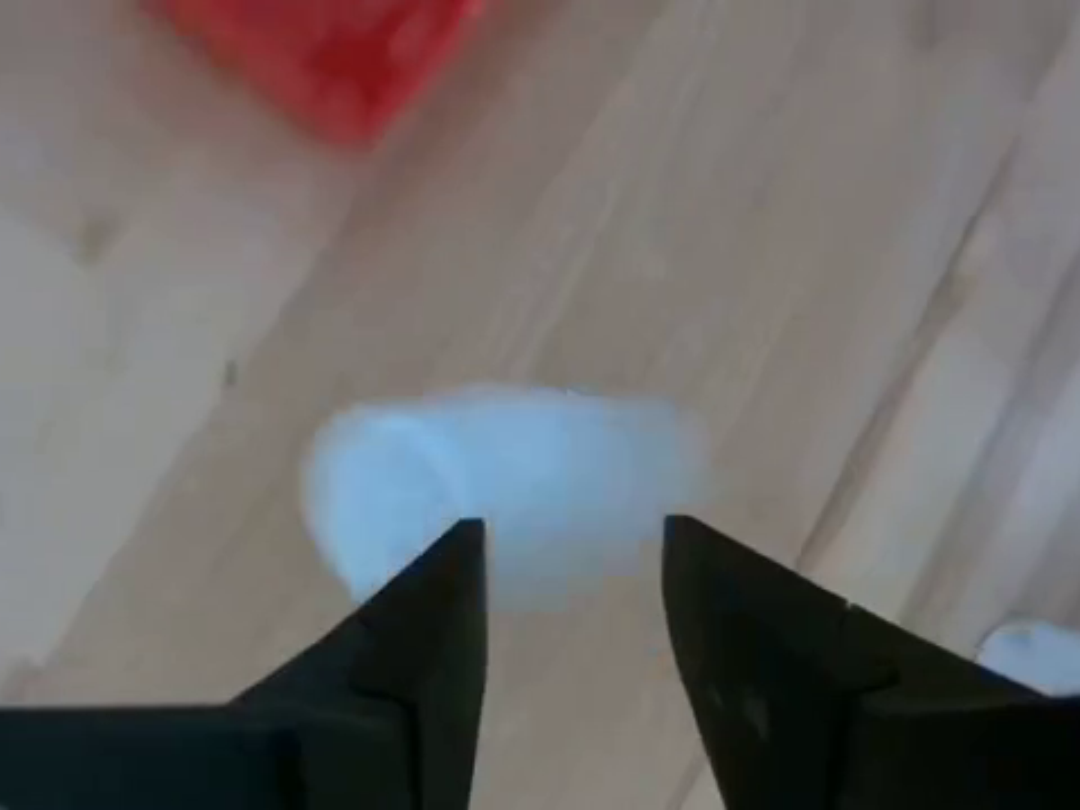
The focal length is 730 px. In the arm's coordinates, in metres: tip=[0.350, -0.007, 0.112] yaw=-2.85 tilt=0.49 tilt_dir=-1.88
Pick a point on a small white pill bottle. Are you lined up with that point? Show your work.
Small white pill bottle: pixel (507, 489)
Spot straight below the gripper: (424, 492)
Offset right in the image ≈ 0.026 m
Offset up in the image ≈ 0.002 m
Image right, in the arm's axes = (cos(yaw), sin(yaw)) = (cos(-2.85), sin(-2.85)) = (-0.958, -0.287)
Image up, in the arm's axes = (-sin(yaw), cos(yaw)) = (0.287, -0.958)
Move = offset right * image right + offset up * image up = 0.026 * (-0.958, -0.287) + 0.002 * (0.287, -0.958) = (-0.024, -0.009) m
New position = tip + move = (0.350, -0.007) + (-0.024, -0.009) = (0.326, -0.016) m
Length of the move = sqrt((-0.024)^2 + (-0.009)^2) = 0.026 m
Lined up (within 0.02 m)? 0.026 >= 0.02, so no
